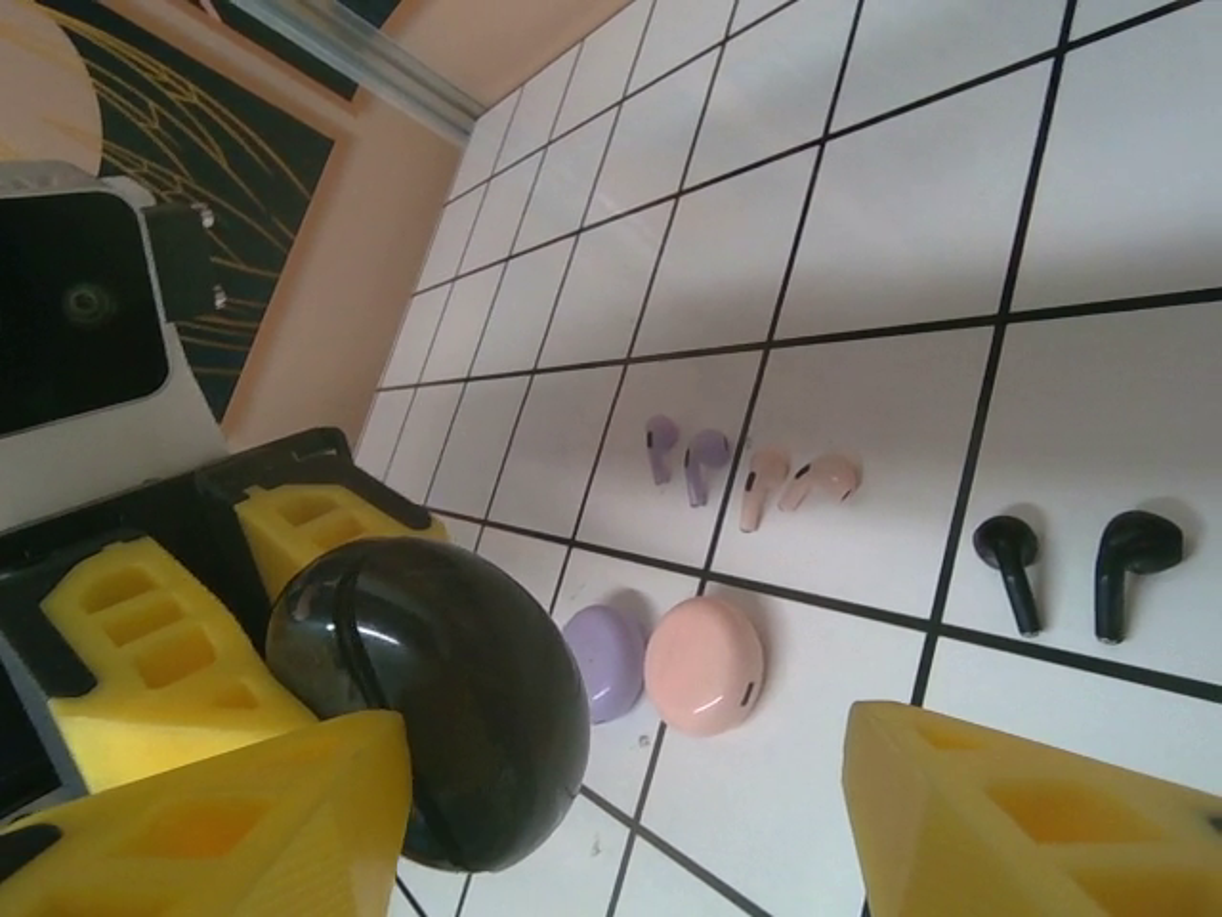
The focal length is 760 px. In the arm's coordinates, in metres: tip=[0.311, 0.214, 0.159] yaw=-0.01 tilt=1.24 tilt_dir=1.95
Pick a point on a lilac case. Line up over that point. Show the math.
Lilac case: pixel (604, 660)
Going straight down, the gripper lands at: (1109, 847)
Gap right in the picture ≈ -0.156 m
Gap up in the picture ≈ 0.086 m
Picture right, in the arm's axes = (cos(yaw), sin(yaw)) = (cos(-0.01), sin(-0.01)) = (1.000, -0.010)
Picture up, in the arm's axes = (-sin(yaw), cos(yaw)) = (0.010, 1.000)
Move = gap right * picture right + gap up * picture up = -0.156 * (1.000, -0.010) + 0.086 * (0.010, 1.000) = (-0.155, 0.088) m
Goal = tip + move = (0.311, 0.214) + (-0.155, 0.088) = (0.156, 0.302) m
Length of the move = sqrt((-0.155)^2 + 0.088^2) = 0.178 m
Lined up before the move (within 0.02 m)? 0.178 >= 0.02, so no
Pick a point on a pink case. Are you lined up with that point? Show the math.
Pink case: pixel (705, 665)
Going straight down, the gripper lands at: (1109, 847)
Gap right in the picture ≈ -0.101 m
Gap up in the picture ≈ 0.068 m
Picture right, in the arm's axes = (cos(yaw), sin(yaw)) = (cos(-0.01), sin(-0.01)) = (1.000, -0.010)
Picture up, in the arm's axes = (-sin(yaw), cos(yaw)) = (0.010, 1.000)
Move = gap right * picture right + gap up * picture up = -0.101 * (1.000, -0.010) + 0.068 * (0.010, 1.000) = (-0.100, 0.069) m
Goal = tip + move = (0.311, 0.214) + (-0.100, 0.069) = (0.211, 0.283) m
Length of the move = sqrt((-0.100)^2 + 0.069^2) = 0.121 m
Lined up (within 0.02 m)? 0.121 >= 0.02, so no
